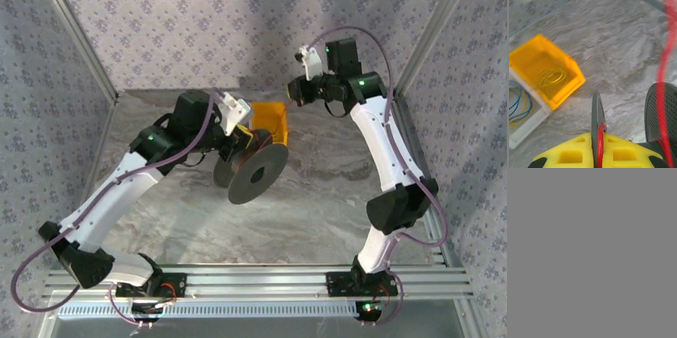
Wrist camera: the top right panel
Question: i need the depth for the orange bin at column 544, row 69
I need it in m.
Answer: 0.439 m

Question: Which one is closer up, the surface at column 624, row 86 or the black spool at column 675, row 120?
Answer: the black spool at column 675, row 120

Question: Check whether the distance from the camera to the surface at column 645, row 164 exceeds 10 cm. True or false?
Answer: false

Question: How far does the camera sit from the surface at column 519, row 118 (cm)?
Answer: 36.4 cm

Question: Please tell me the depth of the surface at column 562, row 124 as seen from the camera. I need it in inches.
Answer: 15.1 in

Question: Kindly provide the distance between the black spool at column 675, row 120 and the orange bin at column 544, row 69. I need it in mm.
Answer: 390 mm

